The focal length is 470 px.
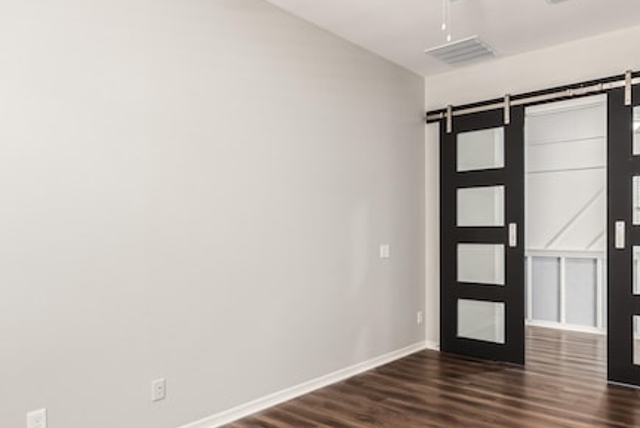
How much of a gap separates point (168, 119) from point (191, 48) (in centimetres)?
49

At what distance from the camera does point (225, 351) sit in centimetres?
322

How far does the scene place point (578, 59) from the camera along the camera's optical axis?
3.92 meters

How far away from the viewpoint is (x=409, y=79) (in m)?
4.86

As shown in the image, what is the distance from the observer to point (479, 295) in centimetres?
447

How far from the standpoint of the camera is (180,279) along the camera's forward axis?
3.01 metres

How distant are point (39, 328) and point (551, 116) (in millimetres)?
5814

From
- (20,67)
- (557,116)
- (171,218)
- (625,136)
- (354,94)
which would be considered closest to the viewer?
(20,67)

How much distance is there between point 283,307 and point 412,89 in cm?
268

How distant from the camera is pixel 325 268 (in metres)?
3.89

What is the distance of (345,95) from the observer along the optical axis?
4145mm

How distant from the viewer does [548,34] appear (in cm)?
383

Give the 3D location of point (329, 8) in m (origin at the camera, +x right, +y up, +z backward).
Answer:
(0.09, 1.51, -3.60)

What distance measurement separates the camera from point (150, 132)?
2.93 metres

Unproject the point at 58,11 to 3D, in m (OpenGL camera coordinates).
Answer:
(-1.29, 1.01, -2.62)

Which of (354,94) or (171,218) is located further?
(354,94)

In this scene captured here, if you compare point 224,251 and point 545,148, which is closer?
point 224,251

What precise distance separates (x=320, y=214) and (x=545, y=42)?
2.46 m

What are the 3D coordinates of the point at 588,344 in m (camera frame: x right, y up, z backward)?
(2.92, -1.41, -4.77)

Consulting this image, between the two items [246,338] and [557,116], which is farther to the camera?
[557,116]

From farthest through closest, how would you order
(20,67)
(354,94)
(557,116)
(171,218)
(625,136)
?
1. (557,116)
2. (354,94)
3. (625,136)
4. (171,218)
5. (20,67)

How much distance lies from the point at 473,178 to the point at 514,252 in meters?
0.84

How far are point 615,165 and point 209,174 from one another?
10.2ft
